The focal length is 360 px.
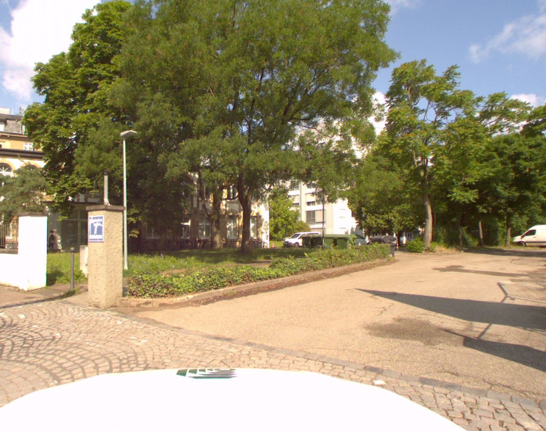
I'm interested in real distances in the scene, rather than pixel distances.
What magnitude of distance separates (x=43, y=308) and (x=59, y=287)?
7.63ft

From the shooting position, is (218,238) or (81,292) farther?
(218,238)

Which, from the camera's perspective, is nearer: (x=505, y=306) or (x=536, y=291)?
(x=505, y=306)

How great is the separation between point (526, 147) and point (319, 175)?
3059 cm

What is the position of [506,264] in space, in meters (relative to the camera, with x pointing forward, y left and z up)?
(21.44, -11.64, -2.59)

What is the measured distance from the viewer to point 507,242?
39.8 metres

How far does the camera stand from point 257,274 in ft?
33.4

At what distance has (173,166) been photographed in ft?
42.2

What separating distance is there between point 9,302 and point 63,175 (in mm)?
19475

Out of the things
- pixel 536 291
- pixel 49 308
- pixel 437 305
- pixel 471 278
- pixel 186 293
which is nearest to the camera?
pixel 49 308

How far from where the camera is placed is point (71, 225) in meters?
26.7

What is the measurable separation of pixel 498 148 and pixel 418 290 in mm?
34391

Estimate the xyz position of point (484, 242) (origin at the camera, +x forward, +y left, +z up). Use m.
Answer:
(42.36, -21.00, -2.86)

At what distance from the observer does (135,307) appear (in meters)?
6.57

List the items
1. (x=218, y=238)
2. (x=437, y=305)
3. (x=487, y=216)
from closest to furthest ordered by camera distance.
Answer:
(x=437, y=305) < (x=218, y=238) < (x=487, y=216)

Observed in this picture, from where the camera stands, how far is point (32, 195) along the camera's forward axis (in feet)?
62.8

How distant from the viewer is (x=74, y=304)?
6495 mm

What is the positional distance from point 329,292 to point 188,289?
367 centimetres

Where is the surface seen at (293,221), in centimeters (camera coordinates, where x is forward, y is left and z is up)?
(5337, -238, -85)

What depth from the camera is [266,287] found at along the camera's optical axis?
9500 mm

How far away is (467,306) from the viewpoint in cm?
833

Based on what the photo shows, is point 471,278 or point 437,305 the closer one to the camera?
point 437,305

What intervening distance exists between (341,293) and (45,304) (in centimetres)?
668
